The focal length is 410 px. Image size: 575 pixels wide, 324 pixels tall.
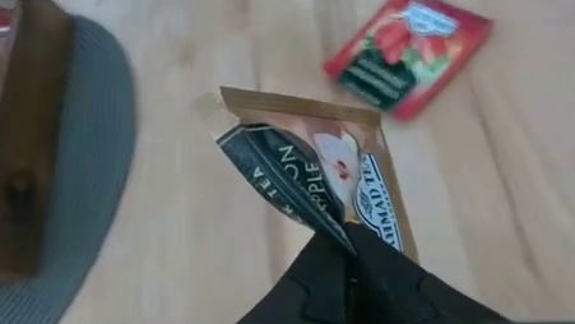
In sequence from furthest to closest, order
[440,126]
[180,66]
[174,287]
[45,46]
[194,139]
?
[45,46], [180,66], [194,139], [174,287], [440,126]

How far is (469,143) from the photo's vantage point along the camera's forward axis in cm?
20.1

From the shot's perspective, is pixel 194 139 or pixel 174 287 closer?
pixel 174 287

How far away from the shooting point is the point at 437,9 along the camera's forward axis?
9.24 inches

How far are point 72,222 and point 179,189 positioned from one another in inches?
3.38

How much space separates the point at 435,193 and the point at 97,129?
0.247 metres

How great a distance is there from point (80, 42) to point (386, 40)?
275 millimetres

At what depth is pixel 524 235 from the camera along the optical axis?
0.576 feet

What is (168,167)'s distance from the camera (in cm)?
27.1

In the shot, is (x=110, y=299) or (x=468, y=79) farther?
(x=110, y=299)

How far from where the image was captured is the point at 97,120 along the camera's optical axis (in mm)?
317

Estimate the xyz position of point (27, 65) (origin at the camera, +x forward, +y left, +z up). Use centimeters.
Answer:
(32.0, 19.9, 7.4)

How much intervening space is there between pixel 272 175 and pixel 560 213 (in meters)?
0.146

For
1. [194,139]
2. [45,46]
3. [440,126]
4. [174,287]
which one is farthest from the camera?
[45,46]

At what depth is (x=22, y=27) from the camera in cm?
32.7

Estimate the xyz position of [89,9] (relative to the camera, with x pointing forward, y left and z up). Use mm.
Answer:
(389, 185, 143)

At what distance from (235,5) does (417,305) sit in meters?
0.292

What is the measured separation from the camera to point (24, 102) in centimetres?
30.8

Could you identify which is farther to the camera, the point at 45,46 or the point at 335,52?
the point at 45,46

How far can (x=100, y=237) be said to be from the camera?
0.269 metres

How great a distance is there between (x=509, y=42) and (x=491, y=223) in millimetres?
100

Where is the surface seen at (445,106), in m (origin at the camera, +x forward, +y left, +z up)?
(0.214, -0.083, 0.029)

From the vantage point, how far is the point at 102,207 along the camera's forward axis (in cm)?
27.9
